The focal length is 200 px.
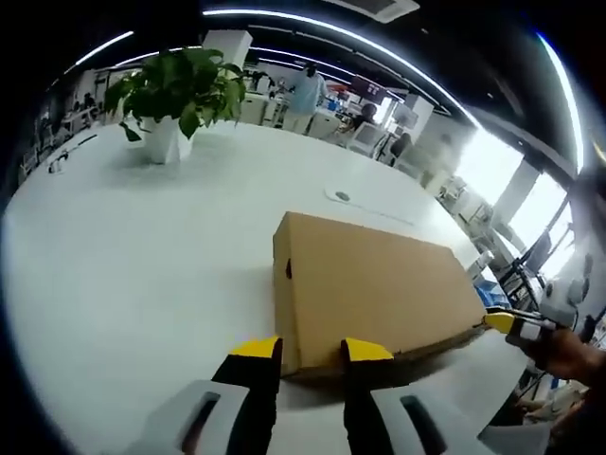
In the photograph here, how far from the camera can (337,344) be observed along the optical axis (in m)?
0.12

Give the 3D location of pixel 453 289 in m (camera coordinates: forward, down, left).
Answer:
(0.209, 0.055, -0.184)

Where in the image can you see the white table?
(114, 265)

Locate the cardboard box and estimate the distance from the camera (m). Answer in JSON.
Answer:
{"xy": [379, 285], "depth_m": 0.162}

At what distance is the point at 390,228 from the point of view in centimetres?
46.1

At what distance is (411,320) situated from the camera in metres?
0.15

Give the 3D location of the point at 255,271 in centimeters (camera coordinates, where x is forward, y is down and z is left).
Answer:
(25.4, 3.2, 7.5)

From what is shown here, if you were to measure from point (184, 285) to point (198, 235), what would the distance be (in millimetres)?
88

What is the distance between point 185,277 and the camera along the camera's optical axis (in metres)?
0.21

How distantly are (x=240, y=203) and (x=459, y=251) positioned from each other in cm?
68.2

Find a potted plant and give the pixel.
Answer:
(175, 100)

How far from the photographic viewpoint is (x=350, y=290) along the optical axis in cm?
14.9

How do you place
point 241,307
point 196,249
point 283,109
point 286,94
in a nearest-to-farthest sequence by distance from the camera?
point 241,307 → point 196,249 → point 286,94 → point 283,109

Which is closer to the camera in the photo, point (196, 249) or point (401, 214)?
point (196, 249)

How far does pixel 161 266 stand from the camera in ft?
0.67

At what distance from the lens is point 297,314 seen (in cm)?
12.3

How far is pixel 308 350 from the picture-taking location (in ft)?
0.35

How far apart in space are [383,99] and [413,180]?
2.37 meters

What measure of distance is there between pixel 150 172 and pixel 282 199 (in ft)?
1.08

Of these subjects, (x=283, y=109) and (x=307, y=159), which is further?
(x=283, y=109)
